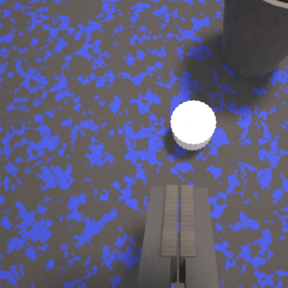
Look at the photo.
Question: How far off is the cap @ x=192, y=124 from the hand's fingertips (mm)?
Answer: About 76 mm

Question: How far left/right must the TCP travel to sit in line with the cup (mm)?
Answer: 55 mm right

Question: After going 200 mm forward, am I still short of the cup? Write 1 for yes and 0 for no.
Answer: 0

